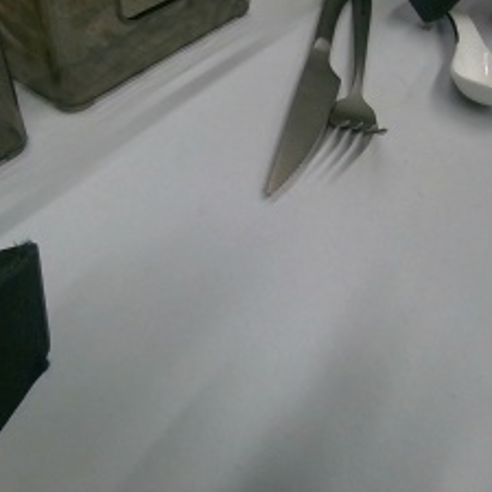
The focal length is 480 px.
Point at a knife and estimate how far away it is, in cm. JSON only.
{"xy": [320, 82], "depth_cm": 25.4}
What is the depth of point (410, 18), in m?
0.32
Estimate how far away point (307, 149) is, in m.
0.22
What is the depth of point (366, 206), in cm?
20.3
